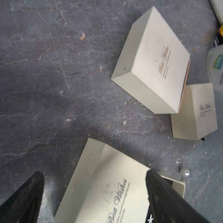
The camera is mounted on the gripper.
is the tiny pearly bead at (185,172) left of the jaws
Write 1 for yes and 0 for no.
0

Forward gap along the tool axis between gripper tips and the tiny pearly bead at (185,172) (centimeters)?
8.2 centimeters.

